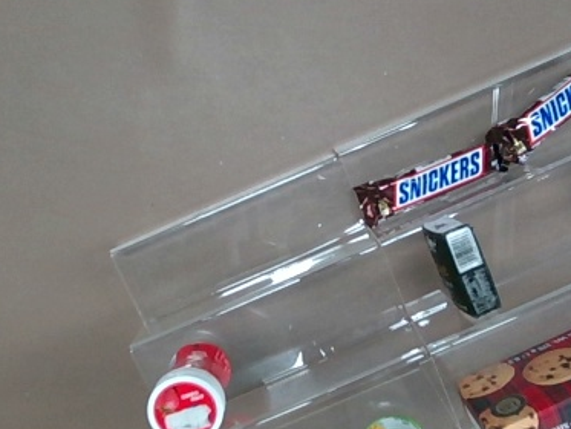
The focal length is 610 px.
Input: Which of point (466, 161) or point (19, 379) is the shorter distance from the camera?
Output: It's point (466, 161).
Input: distance from camera to point (424, 288)? Round it.
Output: 58 cm, roughly.
Input: What is the distance between the camera and point (348, 146)? Round it.
Output: It's roughly 57 cm from the lens.
Input: Determine whether point (265, 327) is positioned at a distance of less than 120 cm from the camera. True or false?
Output: True.
Input: What distance separates point (28, 333) from the camera? Round it.
Output: Approximately 59 cm.
Input: Find the distance between point (354, 167) and the camera. Round it.
Output: 57 cm.
